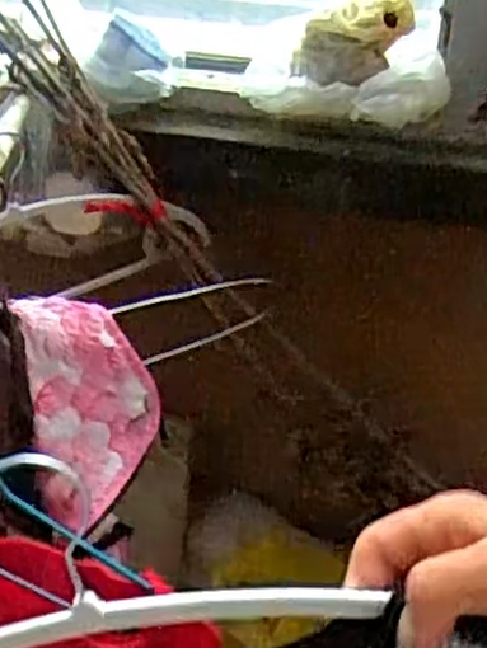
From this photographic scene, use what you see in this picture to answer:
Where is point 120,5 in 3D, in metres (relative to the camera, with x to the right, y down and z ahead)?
(-0.142, -0.368, 0.941)

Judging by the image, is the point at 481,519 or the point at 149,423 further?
the point at 149,423

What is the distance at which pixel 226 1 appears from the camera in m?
0.96

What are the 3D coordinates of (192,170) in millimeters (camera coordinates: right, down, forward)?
(-46, -140, 765)

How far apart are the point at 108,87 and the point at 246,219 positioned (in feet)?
0.58

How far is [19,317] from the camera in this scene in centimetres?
67.2

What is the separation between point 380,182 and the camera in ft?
2.45

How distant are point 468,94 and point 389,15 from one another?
0.10 metres

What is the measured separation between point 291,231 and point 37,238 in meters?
0.24

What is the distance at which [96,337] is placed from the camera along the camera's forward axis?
2.280ft

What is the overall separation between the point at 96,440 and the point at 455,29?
460 mm

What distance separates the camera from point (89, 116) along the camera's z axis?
70.6 cm

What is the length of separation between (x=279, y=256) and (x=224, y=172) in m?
0.10

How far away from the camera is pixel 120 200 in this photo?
74.1 centimetres

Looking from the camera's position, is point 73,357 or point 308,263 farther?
point 308,263

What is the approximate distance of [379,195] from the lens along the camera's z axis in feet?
2.48

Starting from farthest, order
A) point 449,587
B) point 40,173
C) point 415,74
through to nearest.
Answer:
point 40,173, point 415,74, point 449,587

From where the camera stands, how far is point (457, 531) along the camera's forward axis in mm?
383

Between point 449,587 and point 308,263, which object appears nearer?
point 449,587

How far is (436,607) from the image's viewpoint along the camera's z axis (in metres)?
0.36

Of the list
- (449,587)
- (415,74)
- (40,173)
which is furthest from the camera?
(40,173)

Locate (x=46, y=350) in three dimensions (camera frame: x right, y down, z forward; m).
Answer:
(-0.156, 0.019, 0.679)

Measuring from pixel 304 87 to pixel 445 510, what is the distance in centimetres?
41.5
